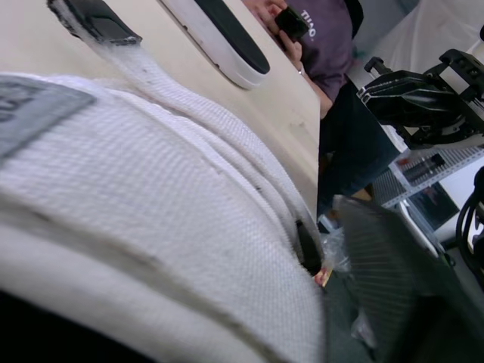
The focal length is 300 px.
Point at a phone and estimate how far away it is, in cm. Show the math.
Pixel: (291, 23)
Edge pixels: (284, 31), (300, 15)
Size in pixels = √((300 − 284)² + (31 − 15)²) = 23 px
Real size ≈ 5.5 cm
Distance from the camera = focal length × real size ÷ size in pixels = 300 × 5.5 ÷ 23 = 71.7 cm
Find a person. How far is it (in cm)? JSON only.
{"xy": [318, 38], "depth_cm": 94.8}
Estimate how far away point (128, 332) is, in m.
0.055
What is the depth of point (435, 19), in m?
0.849
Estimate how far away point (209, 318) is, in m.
0.068
